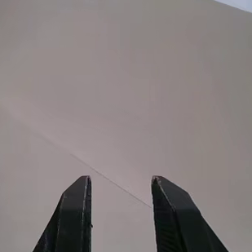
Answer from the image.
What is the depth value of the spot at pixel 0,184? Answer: About 0.265 m.
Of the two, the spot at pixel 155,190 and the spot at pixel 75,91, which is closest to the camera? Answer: The spot at pixel 155,190.
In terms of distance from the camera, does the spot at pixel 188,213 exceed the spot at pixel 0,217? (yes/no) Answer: No.
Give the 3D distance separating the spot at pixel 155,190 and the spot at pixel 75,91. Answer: About 0.287 m.
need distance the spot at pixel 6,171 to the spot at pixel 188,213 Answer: About 0.230 m.
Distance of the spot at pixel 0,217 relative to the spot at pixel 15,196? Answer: About 0.021 m.
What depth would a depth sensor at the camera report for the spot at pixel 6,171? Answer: About 0.275 m.
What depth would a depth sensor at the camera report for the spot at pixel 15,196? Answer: About 0.260 m.
